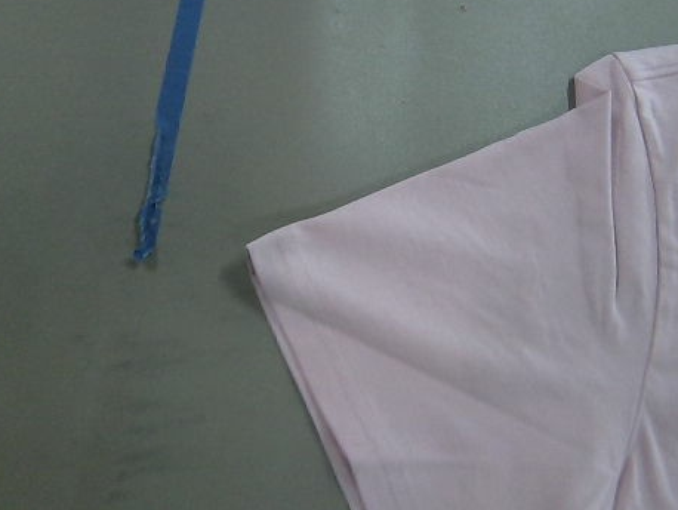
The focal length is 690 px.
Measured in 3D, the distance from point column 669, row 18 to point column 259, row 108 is 21.5 centimetres.
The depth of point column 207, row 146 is 28.2 centimetres.
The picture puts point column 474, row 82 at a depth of 31.0 centimetres.
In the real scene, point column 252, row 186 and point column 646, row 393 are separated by 19.0 centimetres, point to point.
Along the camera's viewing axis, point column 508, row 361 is 28.8 centimetres out.
